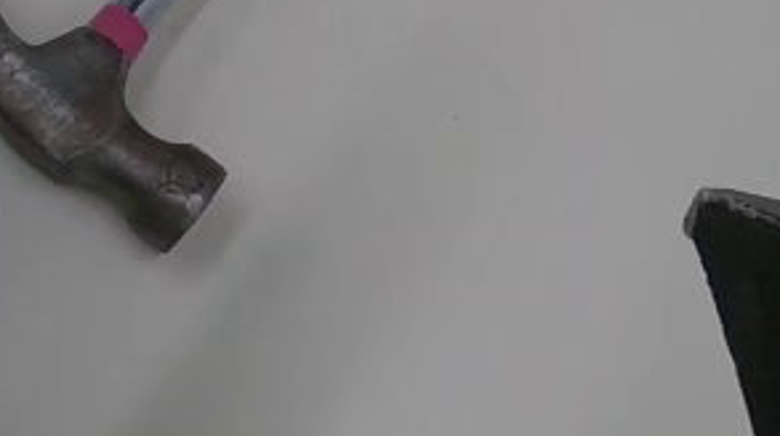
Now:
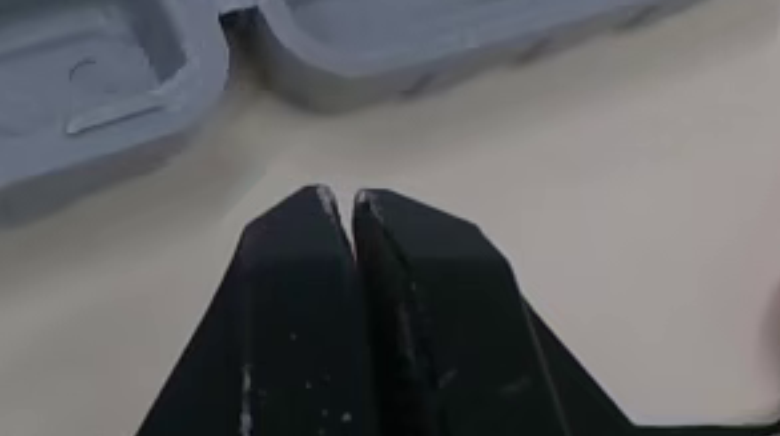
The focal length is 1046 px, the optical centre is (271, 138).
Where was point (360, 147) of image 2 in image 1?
out of view
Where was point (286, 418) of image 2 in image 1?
on the gripper
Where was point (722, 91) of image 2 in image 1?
out of view
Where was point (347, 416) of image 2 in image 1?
on the gripper
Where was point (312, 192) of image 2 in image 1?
out of view
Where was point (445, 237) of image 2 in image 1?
on the gripper
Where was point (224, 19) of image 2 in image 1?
out of view
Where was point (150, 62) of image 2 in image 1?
out of view
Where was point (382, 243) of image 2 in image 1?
on the gripper
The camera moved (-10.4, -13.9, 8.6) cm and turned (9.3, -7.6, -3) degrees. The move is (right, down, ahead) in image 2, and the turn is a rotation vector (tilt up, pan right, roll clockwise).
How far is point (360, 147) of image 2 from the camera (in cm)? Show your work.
Same point in image 1: out of view, so can't triangulate
Depth by eye: about 19.1 cm
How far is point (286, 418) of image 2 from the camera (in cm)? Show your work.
Same point in image 1: it moves with the camera, so can't triangulate
Depth by eye: about 6.4 cm
